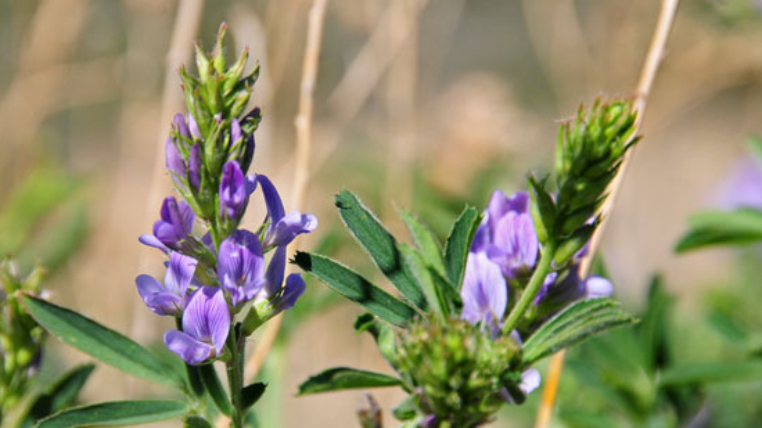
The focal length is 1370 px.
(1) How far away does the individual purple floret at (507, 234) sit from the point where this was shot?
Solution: Approx. 6.6 inches.
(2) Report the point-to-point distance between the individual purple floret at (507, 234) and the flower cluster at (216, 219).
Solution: Approx. 1.5 inches.
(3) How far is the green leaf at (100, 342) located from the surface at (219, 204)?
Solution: Approx. 1.0 inches.
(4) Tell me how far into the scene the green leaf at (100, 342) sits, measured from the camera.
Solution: Approx. 6.5 inches.
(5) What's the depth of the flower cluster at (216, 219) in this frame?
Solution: Approx. 6.0 inches.
